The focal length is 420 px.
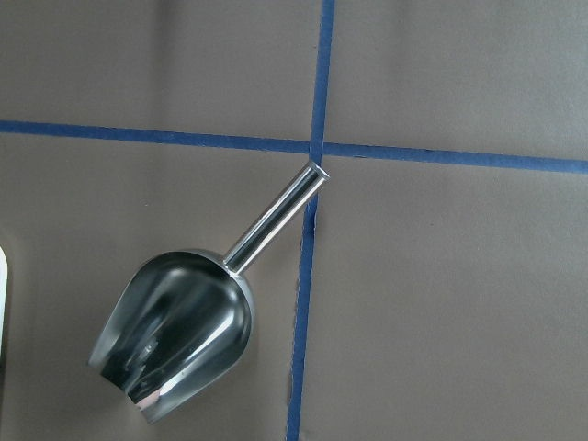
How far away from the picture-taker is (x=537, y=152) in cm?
33.2

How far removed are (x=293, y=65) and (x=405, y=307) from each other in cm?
21.3

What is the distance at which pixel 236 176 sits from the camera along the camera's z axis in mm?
344

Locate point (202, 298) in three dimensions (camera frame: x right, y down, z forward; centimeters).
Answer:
(-6.7, 5.7, 30.7)

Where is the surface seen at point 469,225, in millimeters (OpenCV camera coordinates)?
(137, 5, 335)

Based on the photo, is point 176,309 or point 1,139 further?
point 1,139

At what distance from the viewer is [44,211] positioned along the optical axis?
0.351 metres

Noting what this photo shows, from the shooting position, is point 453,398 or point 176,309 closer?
point 176,309

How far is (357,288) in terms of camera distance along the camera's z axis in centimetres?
33.9

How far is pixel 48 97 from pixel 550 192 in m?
0.412

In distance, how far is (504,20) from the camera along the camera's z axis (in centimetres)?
33.3

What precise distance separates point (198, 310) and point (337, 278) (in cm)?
11.0

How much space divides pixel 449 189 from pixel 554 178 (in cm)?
8.1

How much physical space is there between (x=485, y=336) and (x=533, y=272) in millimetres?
63

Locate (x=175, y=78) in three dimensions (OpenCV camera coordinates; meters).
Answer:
(-0.097, -0.114, 0.346)

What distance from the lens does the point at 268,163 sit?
1.123 ft

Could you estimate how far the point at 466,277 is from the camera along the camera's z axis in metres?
0.335

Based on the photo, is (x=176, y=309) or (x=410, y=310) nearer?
(x=176, y=309)

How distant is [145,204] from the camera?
347 millimetres

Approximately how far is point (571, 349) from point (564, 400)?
1.58 inches

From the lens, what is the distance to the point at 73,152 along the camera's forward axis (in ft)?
1.148
